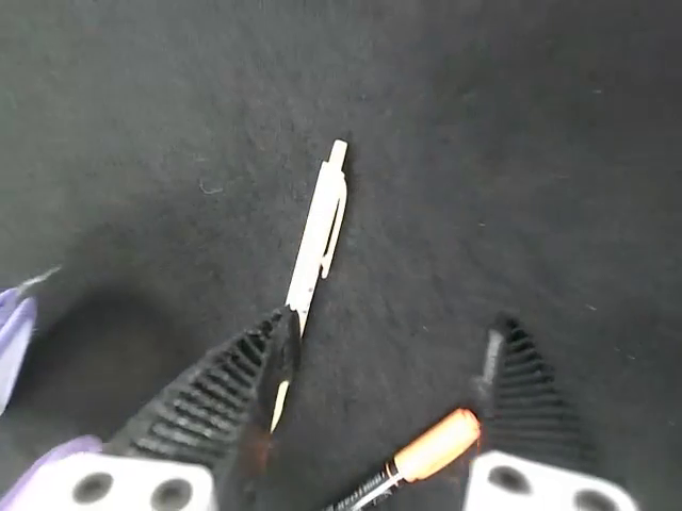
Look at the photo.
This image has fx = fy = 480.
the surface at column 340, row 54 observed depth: 0.20 metres.
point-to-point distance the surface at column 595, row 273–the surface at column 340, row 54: 0.14 metres.
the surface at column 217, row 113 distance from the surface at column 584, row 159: 0.16 metres.
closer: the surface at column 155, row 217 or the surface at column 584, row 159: The surface at column 584, row 159.
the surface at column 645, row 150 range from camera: 0.18 metres.
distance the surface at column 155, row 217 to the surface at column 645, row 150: 0.22 metres.
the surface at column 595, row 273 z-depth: 0.20 metres.
